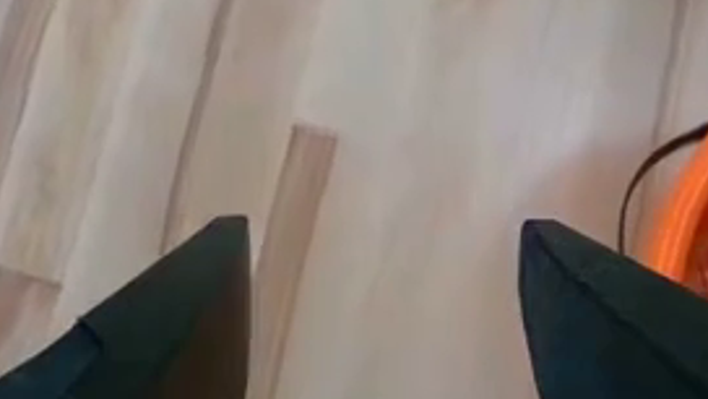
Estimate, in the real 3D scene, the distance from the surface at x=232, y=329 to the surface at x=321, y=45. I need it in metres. 0.323 metres.
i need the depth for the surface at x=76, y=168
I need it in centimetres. 40.3 centimetres.
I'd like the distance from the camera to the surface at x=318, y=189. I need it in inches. 15.7 inches.
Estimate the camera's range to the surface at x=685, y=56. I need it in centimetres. 39.6 centimetres.
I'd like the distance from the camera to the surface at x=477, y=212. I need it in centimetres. 39.6 centimetres.
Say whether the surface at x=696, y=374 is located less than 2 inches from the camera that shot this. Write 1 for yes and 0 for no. 0
